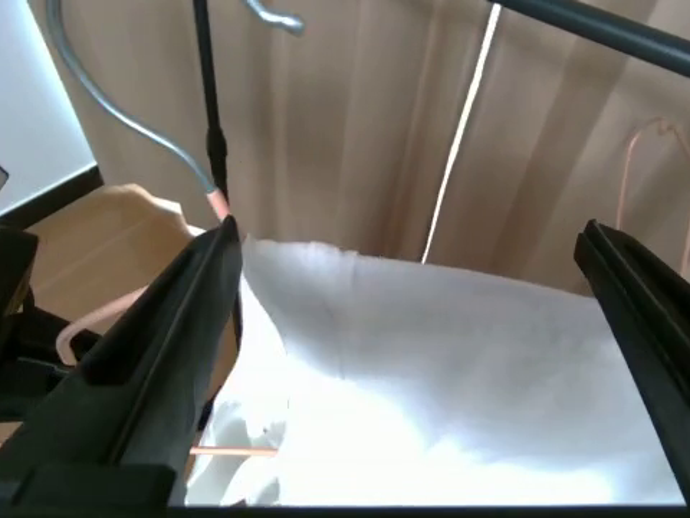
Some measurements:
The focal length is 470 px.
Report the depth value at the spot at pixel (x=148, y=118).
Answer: Roughly 1.376 meters from the viewpoint.
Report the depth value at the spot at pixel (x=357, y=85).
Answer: Roughly 0.821 meters from the viewpoint.
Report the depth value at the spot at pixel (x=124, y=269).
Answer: Roughly 1.679 meters from the viewpoint.
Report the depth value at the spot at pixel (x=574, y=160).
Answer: Roughly 0.664 meters from the viewpoint.
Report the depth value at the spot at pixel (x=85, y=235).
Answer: Roughly 1.770 meters from the viewpoint.
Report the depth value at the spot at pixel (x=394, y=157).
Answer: Roughly 0.884 meters from the viewpoint.
